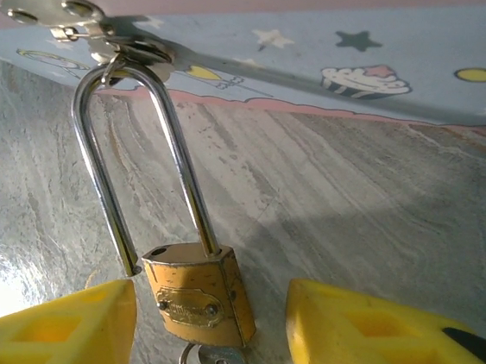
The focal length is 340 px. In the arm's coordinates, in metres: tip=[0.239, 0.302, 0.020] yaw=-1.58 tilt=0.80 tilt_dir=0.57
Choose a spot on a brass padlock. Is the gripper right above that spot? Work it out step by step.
Brass padlock: pixel (197, 297)
Going straight down, the gripper lands at: (214, 294)
Error right in the picture: about -0.001 m
Error up in the picture: about 0.000 m
Picture right, in the arm's axes = (cos(yaw), sin(yaw)) = (cos(-1.58), sin(-1.58)) = (-0.009, -1.000)
Picture up, in the arm's axes = (-sin(yaw), cos(yaw)) = (1.000, -0.009)
Move = error right * picture right + error up * picture up = -0.001 * (-0.009, -1.000) + 0.000 * (1.000, -0.009) = (0.000, 0.001) m
New position = tip + move = (0.239, 0.302) + (0.000, 0.001) = (0.239, 0.303) m
Length of the move = sqrt(0.000^2 + 0.001^2) = 0.001 m
Lined up (within 0.02 m)? 0.001 < 0.02, so yes
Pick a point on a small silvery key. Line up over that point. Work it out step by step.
Small silvery key: pixel (220, 361)
Going straight down, the gripper lands at: (214, 294)
Error right in the picture: about -0.006 m
Error up in the picture: about -0.022 m
Picture right, in the arm's axes = (cos(yaw), sin(yaw)) = (cos(-1.58), sin(-1.58)) = (-0.009, -1.000)
Picture up, in the arm's axes = (-sin(yaw), cos(yaw)) = (1.000, -0.009)
Move = error right * picture right + error up * picture up = -0.006 * (-0.009, -1.000) + (-0.022) * (1.000, -0.009) = (-0.022, 0.006) m
New position = tip + move = (0.239, 0.302) + (-0.022, 0.006) = (0.217, 0.308) m
Length of the move = sqrt((-0.022)^2 + 0.006^2) = 0.023 m
Lined up before moving (within 0.02 m)? 0.023 >= 0.02, so no
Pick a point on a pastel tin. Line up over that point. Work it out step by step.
Pastel tin: pixel (382, 55)
Going straight down, the gripper lands at: (214, 294)
Error right in the picture: about 0.049 m
Error up in the picture: about 0.044 m
Picture right, in the arm's axes = (cos(yaw), sin(yaw)) = (cos(-1.58), sin(-1.58)) = (-0.009, -1.000)
Picture up, in the arm's axes = (-sin(yaw), cos(yaw)) = (1.000, -0.009)
Move = error right * picture right + error up * picture up = 0.049 * (-0.009, -1.000) + 0.044 * (1.000, -0.009) = (0.044, -0.049) m
New position = tip + move = (0.239, 0.302) + (0.044, -0.049) = (0.283, 0.253) m
Length of the move = sqrt(0.044^2 + (-0.049)^2) = 0.066 m
Lined up before moving (within 0.02 m)? 0.066 >= 0.02, so no
